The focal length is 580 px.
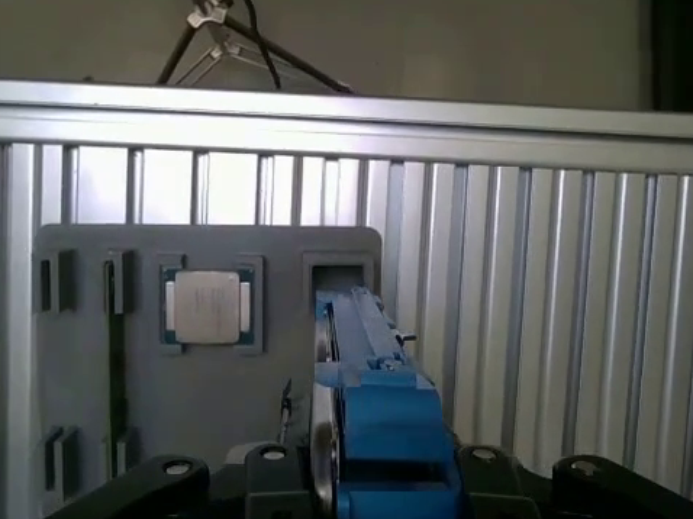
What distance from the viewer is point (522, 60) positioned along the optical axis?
1.193 meters

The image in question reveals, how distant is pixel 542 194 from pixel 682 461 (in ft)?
0.642

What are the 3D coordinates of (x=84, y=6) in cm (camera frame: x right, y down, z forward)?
(-53.1, -51.4, 111.7)

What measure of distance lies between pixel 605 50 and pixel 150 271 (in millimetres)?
1176

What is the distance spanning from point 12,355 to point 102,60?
3.132 feet

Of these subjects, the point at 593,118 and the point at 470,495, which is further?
the point at 593,118

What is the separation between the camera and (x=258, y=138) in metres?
0.349

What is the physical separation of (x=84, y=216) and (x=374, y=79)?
0.920 m

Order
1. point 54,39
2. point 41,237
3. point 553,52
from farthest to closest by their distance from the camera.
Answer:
1. point 553,52
2. point 54,39
3. point 41,237

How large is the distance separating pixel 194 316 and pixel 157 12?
1004mm

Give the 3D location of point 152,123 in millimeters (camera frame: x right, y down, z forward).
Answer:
(-118, -83, 342)

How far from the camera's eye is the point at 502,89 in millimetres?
1187

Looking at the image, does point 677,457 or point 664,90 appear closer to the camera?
point 677,457

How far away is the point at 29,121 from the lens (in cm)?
33.5

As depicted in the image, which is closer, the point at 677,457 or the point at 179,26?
the point at 677,457

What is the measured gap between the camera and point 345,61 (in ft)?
3.805

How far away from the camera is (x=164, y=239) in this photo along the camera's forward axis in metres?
0.338

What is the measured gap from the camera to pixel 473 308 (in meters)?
0.368

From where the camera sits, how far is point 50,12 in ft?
3.648

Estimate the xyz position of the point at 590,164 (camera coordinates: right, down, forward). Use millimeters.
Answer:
(156, -61, 374)

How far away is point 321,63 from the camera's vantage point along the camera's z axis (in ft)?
3.790

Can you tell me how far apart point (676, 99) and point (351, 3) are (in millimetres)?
658

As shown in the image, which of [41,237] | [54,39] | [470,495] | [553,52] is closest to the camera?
[470,495]
